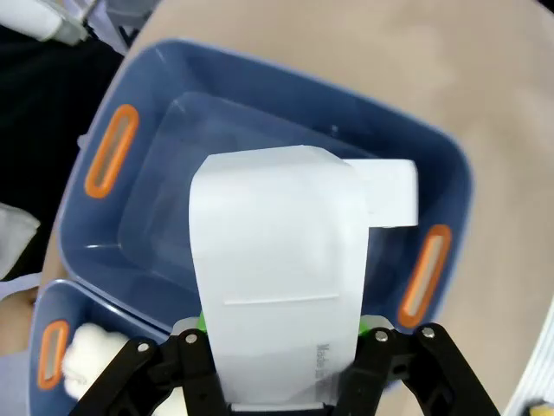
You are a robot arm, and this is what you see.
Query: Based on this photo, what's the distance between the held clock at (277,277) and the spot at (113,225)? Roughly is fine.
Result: The real-world distance between the held clock at (277,277) and the spot at (113,225) is approximately 241 millimeters.
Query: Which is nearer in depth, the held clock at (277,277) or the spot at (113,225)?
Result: Looking at the held clock at (277,277) and the spot at (113,225), the camera sits closer to the held clock at (277,277).
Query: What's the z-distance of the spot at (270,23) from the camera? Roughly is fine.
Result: The spot at (270,23) has a depth from the camera of 308 millimeters.
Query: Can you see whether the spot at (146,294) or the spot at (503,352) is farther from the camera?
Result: In terms of distance to the camera, between the spot at (146,294) and the spot at (503,352) the larger belongs to the spot at (503,352).
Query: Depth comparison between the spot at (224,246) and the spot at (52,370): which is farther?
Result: Of the spot at (224,246) and the spot at (52,370), the more remote from the camera is the spot at (52,370).
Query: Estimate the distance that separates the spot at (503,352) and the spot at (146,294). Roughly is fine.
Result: The spot at (503,352) and the spot at (146,294) are 381 millimeters apart.
